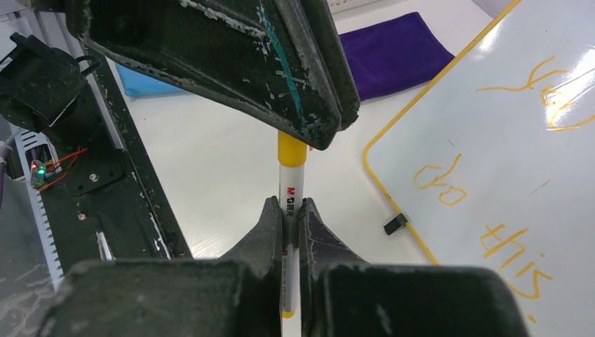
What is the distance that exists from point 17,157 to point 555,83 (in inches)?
25.42

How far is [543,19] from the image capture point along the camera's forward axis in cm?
28.0

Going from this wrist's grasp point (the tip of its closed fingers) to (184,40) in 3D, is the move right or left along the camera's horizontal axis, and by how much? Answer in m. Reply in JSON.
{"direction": "left", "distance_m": 0.033}

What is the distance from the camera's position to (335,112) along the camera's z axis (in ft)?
0.30

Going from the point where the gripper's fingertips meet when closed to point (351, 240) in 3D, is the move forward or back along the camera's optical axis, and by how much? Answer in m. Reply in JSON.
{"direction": "forward", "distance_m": 0.246}

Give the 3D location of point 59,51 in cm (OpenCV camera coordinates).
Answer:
(-26.9, -13.4, 34.2)

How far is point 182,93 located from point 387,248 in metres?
0.39

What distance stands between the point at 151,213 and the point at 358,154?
0.984ft

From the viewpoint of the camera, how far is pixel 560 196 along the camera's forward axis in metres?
0.28

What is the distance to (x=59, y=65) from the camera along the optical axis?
0.33 metres

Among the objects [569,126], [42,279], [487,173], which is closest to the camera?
[569,126]

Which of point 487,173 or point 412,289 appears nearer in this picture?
point 412,289

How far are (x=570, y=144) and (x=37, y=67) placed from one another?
20.90 inches

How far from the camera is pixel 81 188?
39.8cm

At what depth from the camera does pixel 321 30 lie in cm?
8.8

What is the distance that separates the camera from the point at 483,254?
1.073ft

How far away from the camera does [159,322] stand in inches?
1.19

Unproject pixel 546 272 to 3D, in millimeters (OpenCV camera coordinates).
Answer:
(241, 100, 290)

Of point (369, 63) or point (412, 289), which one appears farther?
point (369, 63)

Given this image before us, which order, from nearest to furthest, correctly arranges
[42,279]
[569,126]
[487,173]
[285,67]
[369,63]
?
[285,67] < [569,126] < [487,173] < [42,279] < [369,63]

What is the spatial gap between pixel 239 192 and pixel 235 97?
1.082ft

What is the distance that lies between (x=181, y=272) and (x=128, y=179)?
1.435 feet

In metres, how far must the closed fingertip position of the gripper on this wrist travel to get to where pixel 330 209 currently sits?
0.27

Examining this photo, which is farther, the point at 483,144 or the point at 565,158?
the point at 483,144

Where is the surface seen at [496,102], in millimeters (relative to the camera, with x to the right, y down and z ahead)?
(207, -69, 310)

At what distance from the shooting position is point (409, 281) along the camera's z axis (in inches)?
1.30

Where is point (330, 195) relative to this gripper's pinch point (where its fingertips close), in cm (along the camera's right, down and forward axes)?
(5.0, 1.9, 27.2)
